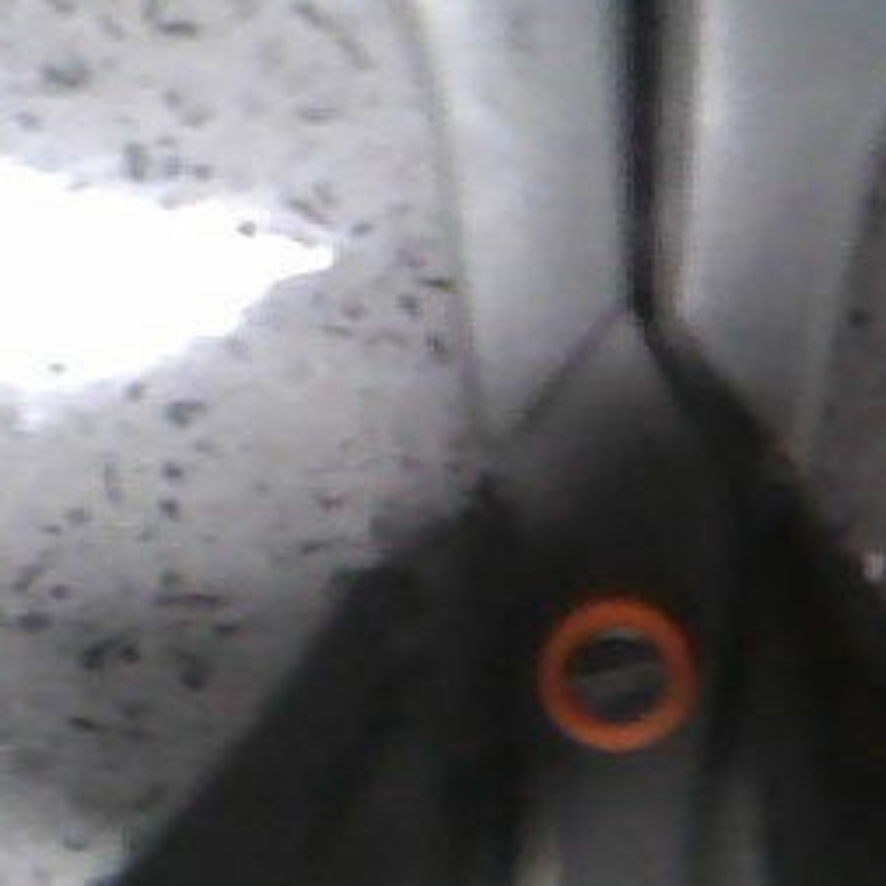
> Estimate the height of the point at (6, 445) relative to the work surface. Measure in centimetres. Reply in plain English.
The point at (6, 445) is 0.0 centimeters above the work surface.
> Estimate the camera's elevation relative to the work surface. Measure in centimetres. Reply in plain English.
The lens's height over the work surface is 11.9 centimeters.
